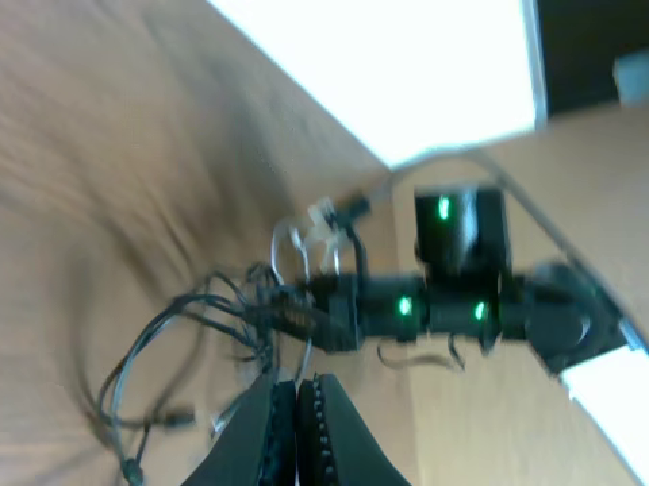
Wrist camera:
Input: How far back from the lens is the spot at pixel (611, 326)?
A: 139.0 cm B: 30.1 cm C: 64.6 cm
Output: B: 30.1 cm
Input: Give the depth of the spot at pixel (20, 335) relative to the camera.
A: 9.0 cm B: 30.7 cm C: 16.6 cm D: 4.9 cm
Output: B: 30.7 cm
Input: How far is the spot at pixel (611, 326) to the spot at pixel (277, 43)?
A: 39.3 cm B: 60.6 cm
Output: B: 60.6 cm
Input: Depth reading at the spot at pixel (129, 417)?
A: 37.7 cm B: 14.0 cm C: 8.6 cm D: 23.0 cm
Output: A: 37.7 cm
